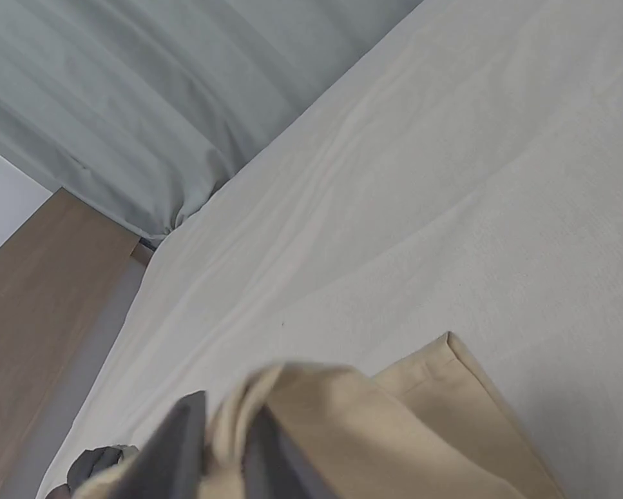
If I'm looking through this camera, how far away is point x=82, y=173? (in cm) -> 104.4 cm
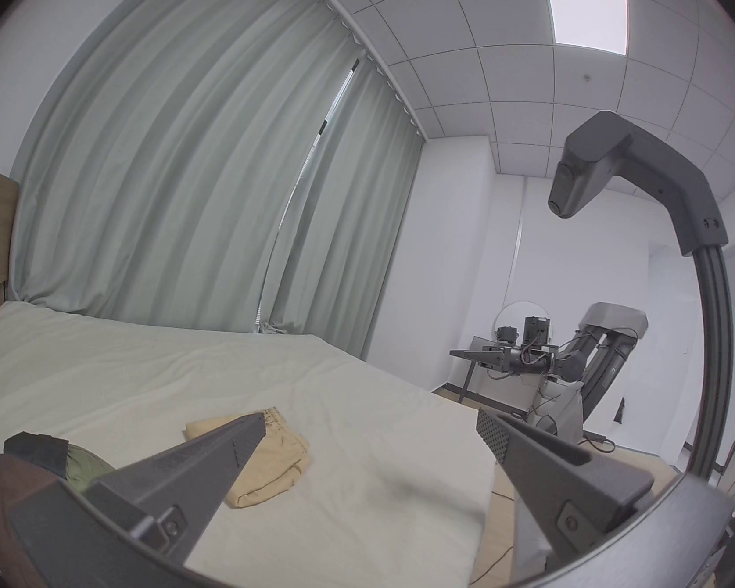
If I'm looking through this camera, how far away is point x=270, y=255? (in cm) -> 138.6 cm
